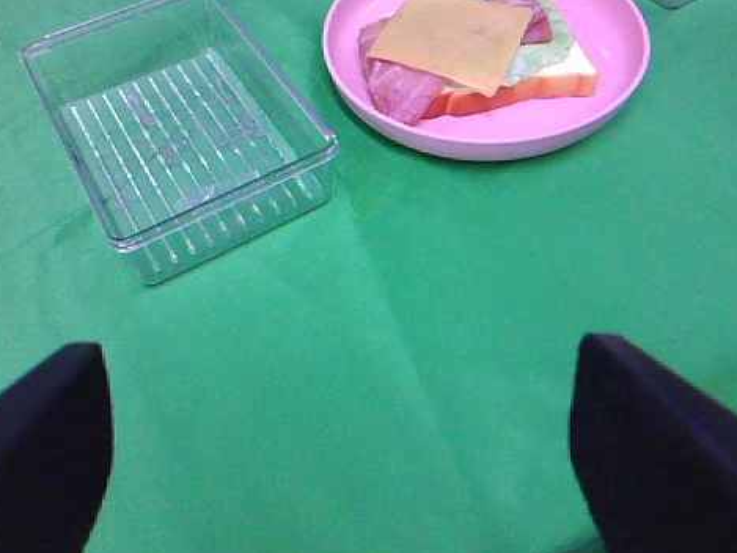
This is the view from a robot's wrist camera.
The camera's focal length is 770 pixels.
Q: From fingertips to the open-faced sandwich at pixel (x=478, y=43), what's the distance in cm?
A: 41 centimetres.
